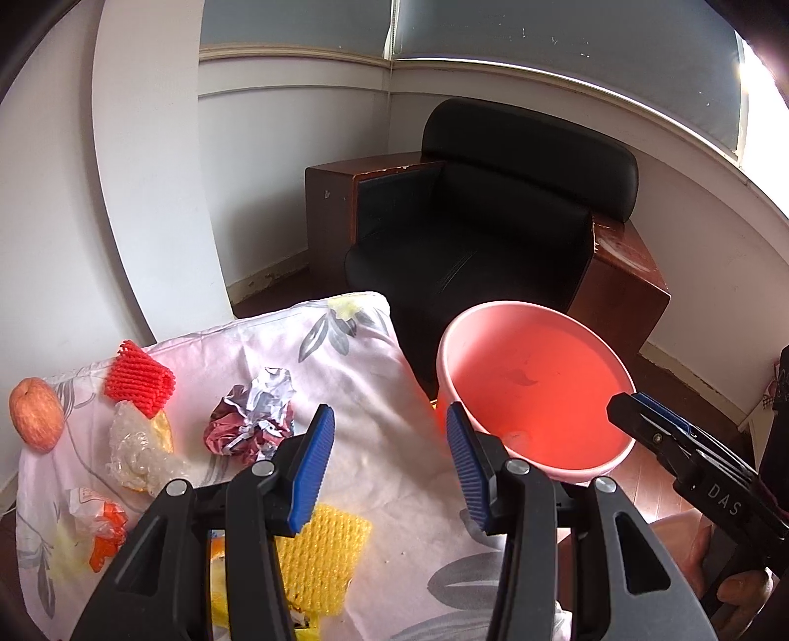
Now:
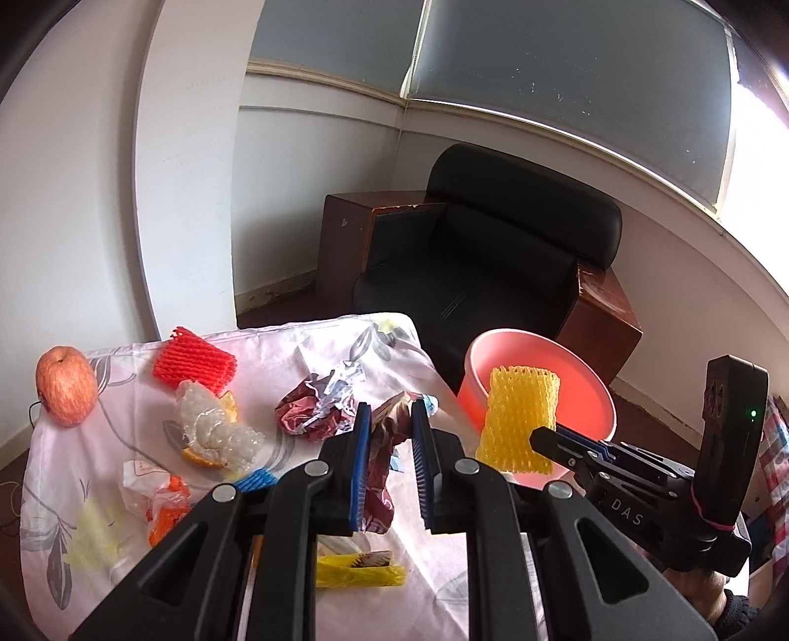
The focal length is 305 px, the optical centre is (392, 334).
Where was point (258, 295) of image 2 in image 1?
[257, 279]
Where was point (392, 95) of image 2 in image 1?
[374, 58]
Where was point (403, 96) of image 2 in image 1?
[387, 58]
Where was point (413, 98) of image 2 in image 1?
[398, 58]
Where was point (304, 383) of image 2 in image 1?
[224, 399]
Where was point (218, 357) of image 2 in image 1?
[152, 372]
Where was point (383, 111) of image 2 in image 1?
[367, 75]
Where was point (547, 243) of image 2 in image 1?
[557, 196]
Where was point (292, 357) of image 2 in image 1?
[236, 361]
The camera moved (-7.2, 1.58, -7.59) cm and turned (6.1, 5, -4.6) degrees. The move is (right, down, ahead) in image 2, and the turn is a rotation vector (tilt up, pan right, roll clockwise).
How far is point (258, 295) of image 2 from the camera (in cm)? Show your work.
In image 1: (257, 279)
Lens distortion: too large to triangulate
Depth ≈ 120.9 cm
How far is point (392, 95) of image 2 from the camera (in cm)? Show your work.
In image 1: (374, 58)
Lens distortion: too large to triangulate
Depth ≈ 111.9 cm
